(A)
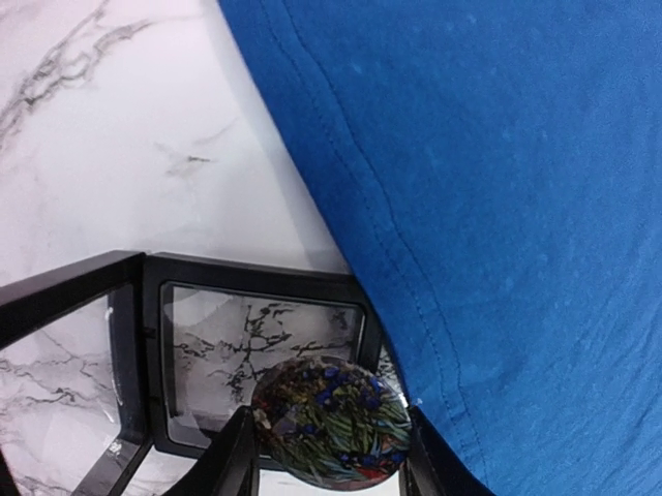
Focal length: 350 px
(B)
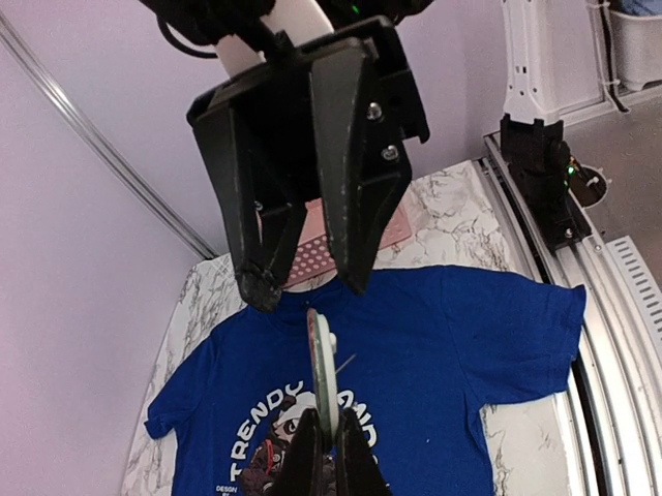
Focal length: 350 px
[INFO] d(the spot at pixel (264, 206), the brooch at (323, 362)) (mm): 90
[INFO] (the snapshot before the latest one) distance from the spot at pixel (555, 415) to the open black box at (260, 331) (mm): 124
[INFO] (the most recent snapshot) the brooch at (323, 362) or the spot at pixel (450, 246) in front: brooch at (323, 362)
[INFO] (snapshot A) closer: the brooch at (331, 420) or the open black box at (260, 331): brooch
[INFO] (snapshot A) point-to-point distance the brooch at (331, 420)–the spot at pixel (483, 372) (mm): 60
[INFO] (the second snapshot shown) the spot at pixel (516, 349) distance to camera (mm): 341
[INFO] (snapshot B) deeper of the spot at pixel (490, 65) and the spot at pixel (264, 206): spot at pixel (490, 65)
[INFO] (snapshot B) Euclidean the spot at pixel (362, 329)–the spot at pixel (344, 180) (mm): 395
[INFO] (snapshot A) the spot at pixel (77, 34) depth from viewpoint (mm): 84
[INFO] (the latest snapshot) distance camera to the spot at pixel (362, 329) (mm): 468
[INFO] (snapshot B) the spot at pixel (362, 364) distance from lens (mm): 435
